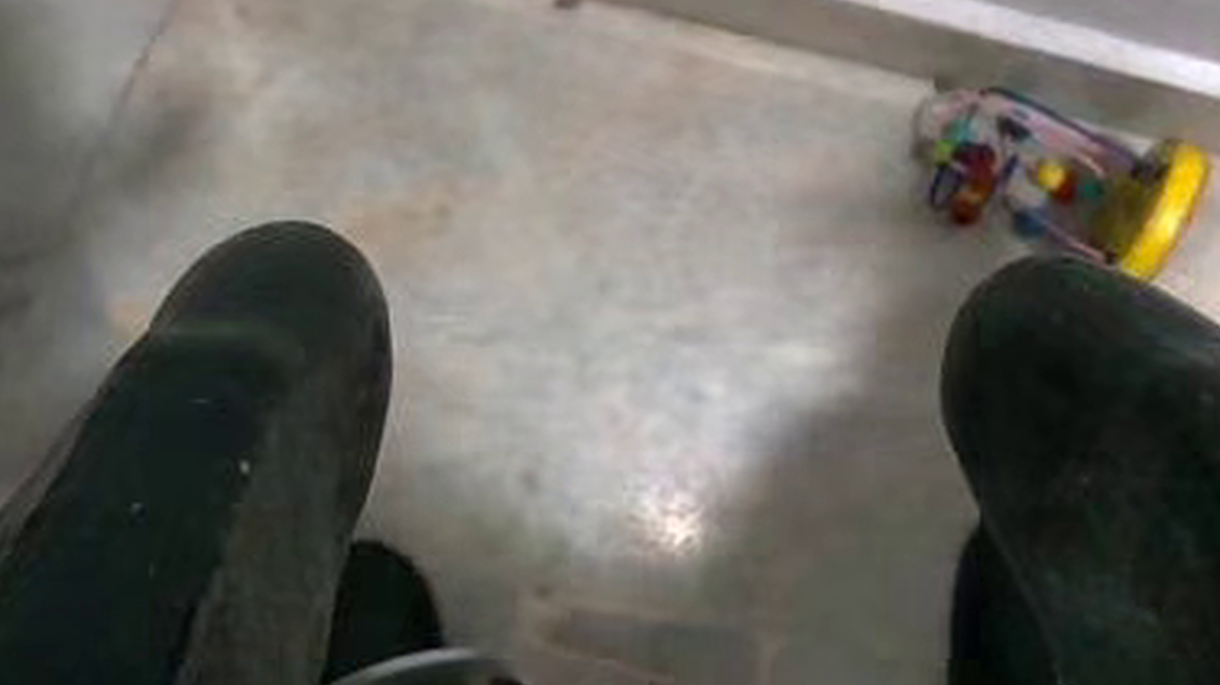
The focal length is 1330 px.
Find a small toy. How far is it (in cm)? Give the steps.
Position in the image: (1078, 193)
Endpoints: (918, 137), (1189, 218)
Apparent size = sqrt((1189 - 918)^2 + (218 - 137)^2) = 283 px
Real size: about 13.4 cm
Depth = focal length * real size / apparent size = 1330 * 13.4 / 283 = 63.0 cm
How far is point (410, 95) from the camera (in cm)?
65.3
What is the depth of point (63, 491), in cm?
6.4
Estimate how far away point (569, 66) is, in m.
0.662
